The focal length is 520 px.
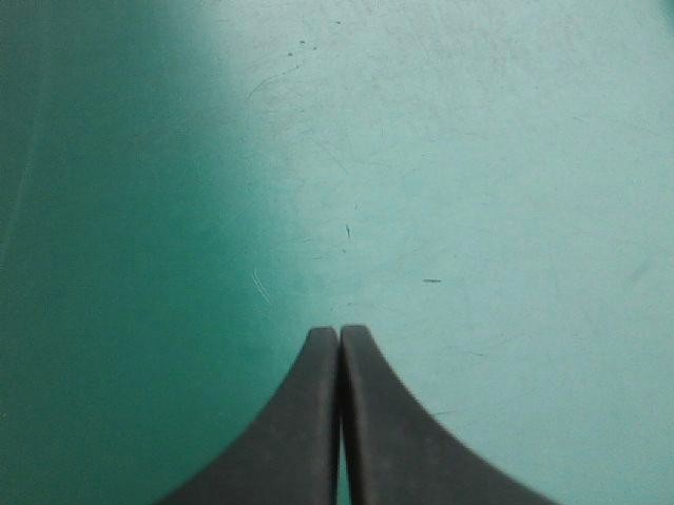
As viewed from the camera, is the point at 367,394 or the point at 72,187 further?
the point at 72,187

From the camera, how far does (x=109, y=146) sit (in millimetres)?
312

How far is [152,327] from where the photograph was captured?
0.854ft

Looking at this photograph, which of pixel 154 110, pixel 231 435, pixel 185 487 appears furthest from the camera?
pixel 154 110

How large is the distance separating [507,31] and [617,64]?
2.72 inches

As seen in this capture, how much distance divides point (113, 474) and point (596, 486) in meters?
0.20

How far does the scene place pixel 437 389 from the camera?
240mm

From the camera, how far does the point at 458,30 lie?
13.32 inches

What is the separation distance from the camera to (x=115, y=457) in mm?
235

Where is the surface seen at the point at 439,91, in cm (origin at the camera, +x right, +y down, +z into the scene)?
(6.3, -9.9, 31.6)

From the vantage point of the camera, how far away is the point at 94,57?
346mm

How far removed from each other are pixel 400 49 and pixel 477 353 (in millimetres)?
201

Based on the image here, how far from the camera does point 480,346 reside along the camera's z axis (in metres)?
0.25

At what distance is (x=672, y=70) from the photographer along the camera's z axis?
31.2cm

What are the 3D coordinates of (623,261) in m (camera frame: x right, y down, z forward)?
(0.141, 0.004, 0.260)

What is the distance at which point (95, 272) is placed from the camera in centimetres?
27.6

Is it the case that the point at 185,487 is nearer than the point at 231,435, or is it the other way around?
the point at 185,487

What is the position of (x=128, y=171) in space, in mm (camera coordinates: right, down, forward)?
(-122, -48, 303)

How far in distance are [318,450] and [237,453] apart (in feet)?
0.04

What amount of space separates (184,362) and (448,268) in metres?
0.14

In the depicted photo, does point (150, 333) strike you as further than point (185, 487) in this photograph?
Yes

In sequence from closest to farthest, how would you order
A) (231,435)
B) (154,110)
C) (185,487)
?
(185,487)
(231,435)
(154,110)

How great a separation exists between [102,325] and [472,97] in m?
0.24
